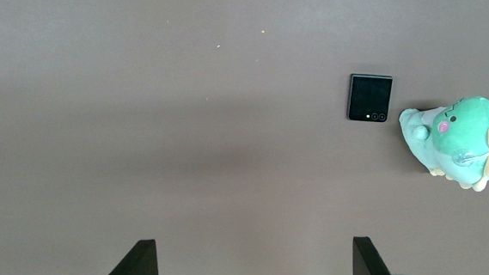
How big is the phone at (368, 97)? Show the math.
Physical size ≈ 8.2 cm
Opposite edges: (367, 120), (371, 75)
Size in pixels = √((371 - 367)² + (120 - 75)²) = 45 px
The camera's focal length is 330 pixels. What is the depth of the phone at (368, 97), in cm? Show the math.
Depth = focal length × physical size / size in pixels = 330 × 8.2 / 45 = 60.1 cm
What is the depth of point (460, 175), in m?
0.47
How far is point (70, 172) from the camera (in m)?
0.64
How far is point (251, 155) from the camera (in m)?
0.63
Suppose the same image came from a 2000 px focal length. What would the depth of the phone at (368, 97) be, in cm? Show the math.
Depth = focal length × physical size / size in pixels = 2000 × 8.2 / 45 = 364.4 cm
